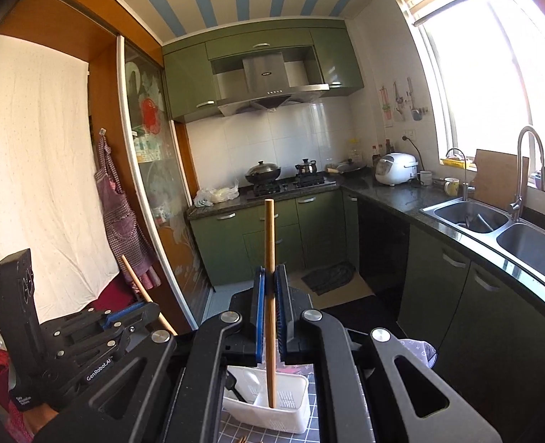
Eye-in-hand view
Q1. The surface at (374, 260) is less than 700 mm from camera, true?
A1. no

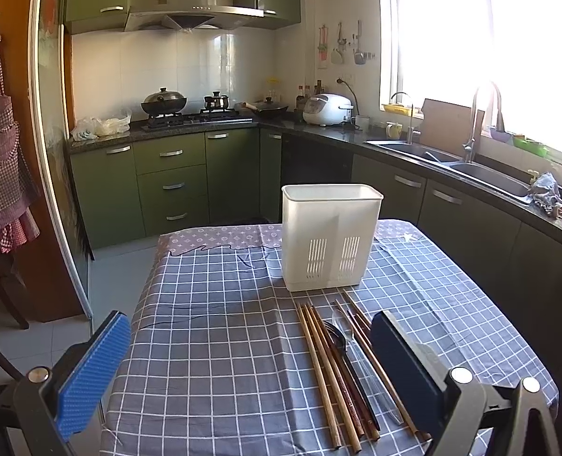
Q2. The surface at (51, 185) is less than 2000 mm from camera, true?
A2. yes

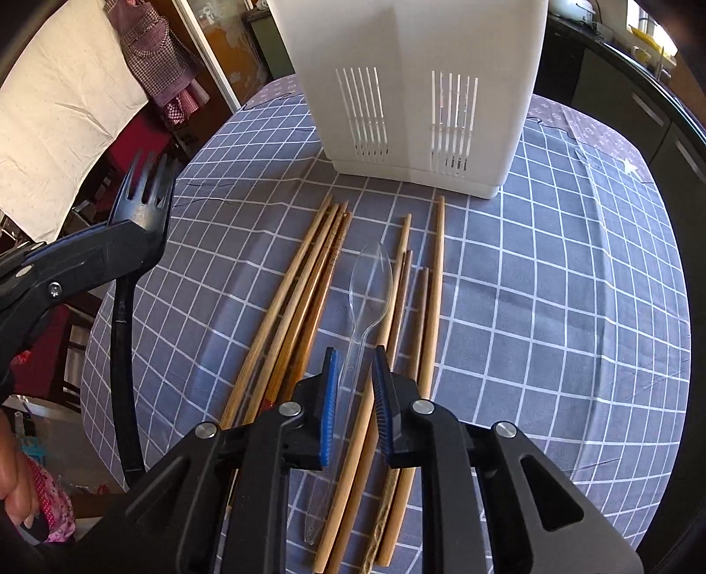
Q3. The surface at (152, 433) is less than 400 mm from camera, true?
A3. yes

